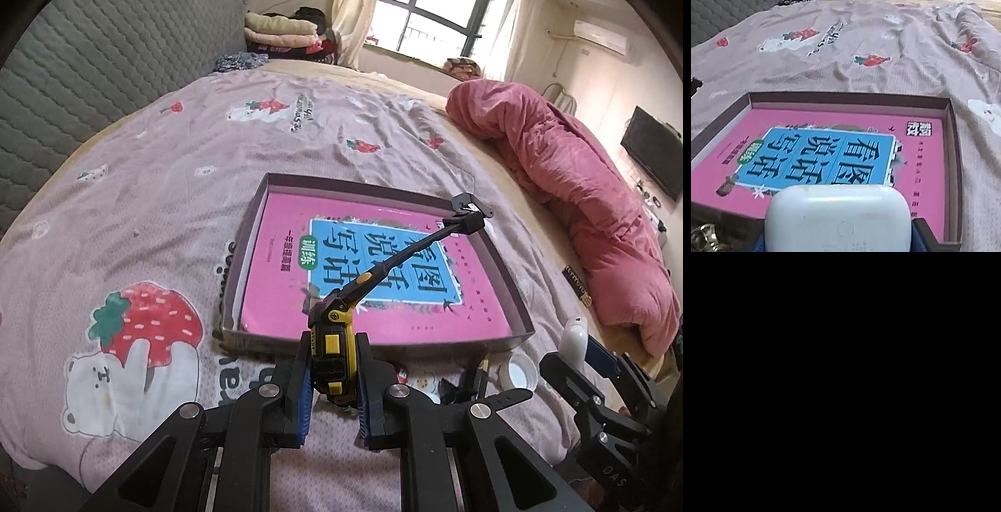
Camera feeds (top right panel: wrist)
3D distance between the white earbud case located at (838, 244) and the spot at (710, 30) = 106.0cm
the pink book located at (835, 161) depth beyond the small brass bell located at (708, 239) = 10.3cm
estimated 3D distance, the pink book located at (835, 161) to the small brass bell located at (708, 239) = 15.6cm
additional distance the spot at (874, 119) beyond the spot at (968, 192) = 12.8cm
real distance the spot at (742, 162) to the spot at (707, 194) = 6.1cm
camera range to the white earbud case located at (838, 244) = 9.5cm
